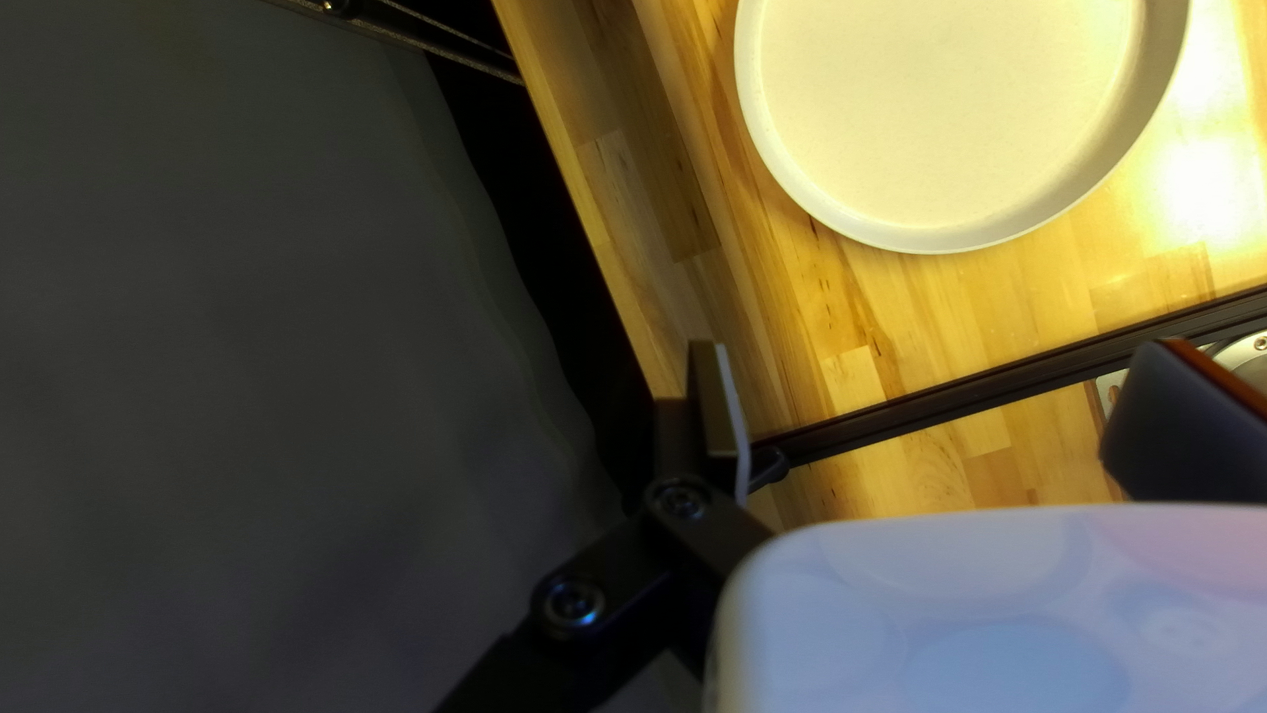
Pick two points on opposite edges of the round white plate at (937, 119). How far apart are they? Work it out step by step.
Real span ≈ 22.6 cm
Edges: (747, 127), (1145, 127)
Apparent span = 1145 - 747 = 398 px
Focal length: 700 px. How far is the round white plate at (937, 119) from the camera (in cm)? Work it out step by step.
Depth = focal length × real span / apparent span = 700 × 22.6 / 398 = 39.7 cm
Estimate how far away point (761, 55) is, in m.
0.43
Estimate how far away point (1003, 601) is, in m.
0.07
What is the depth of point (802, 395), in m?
0.50
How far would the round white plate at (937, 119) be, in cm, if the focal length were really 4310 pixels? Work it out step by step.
Depth = focal length × real span / apparent span = 4310 × 22.6 / 398 = 244.7 cm
